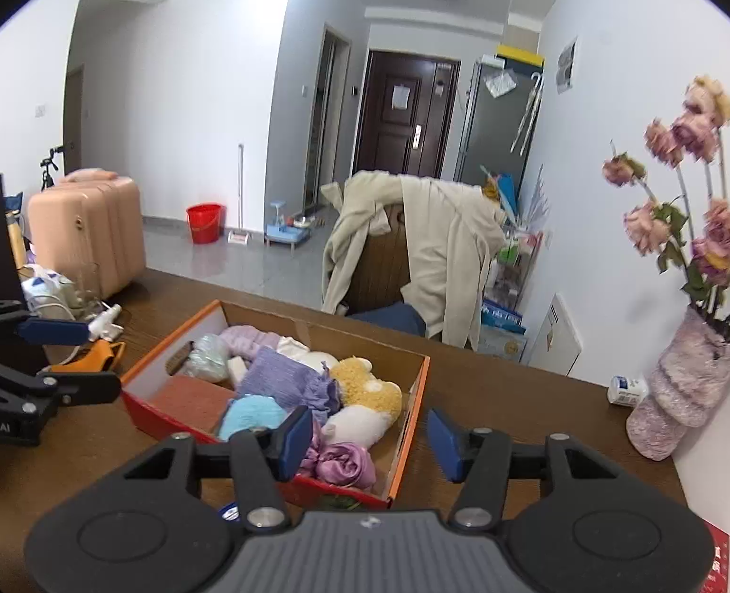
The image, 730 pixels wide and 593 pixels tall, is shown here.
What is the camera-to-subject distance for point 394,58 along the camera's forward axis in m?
3.623

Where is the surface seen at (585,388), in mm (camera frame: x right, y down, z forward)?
(387, 153, 517)

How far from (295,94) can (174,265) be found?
66.14 inches

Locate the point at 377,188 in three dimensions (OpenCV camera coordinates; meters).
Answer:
(0.036, -0.321, 1.014)

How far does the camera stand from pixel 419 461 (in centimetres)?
36.8

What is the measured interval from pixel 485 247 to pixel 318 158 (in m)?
3.078

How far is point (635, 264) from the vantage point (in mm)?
690

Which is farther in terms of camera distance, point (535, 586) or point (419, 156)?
point (419, 156)

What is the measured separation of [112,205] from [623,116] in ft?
4.520

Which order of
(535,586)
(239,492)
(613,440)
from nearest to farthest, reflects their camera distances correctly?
(535,586) < (239,492) < (613,440)

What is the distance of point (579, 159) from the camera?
1.229m

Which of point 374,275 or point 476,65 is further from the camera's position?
point 476,65

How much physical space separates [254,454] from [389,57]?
466.9 cm

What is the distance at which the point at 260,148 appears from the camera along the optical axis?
8.049 feet

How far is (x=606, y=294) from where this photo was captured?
0.833 meters

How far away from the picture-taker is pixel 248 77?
220.4 centimetres

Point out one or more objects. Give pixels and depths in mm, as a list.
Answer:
- shiny purple satin cloth (344,465): 296 mm
- orange-rimmed cardboard box (417,396): 370 mm
- dark wooden table (535,406): 468 mm

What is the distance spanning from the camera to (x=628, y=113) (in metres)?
0.759
